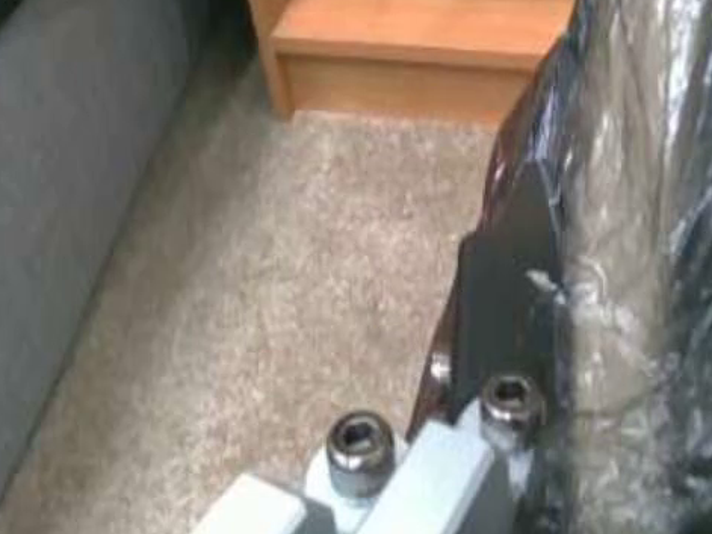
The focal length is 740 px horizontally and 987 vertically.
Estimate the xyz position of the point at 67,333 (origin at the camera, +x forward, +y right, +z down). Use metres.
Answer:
(0.523, -0.190, 0.033)

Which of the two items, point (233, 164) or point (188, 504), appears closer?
point (188, 504)

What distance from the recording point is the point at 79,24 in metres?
0.509

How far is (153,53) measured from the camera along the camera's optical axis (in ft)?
1.943

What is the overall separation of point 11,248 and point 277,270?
162mm

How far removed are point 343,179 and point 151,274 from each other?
0.488ft

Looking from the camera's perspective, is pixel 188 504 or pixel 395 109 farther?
pixel 395 109

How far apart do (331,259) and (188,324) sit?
102mm

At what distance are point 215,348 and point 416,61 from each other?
0.744ft

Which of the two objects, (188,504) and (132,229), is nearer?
(188,504)

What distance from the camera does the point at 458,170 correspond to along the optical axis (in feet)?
1.816

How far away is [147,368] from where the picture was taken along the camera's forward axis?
50.7cm

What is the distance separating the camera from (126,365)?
514 mm

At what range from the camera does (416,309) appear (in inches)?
19.02

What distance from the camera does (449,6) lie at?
58.7 centimetres

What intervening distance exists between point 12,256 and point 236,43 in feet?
0.945

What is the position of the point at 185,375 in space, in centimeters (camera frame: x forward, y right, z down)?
(49.4, -10.7, 5.2)

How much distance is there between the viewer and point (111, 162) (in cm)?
55.6

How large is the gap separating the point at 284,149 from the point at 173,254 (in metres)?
0.110

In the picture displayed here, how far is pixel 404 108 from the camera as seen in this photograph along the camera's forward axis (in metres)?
0.601

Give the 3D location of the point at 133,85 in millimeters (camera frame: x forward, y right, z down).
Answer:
(571, -163, -102)
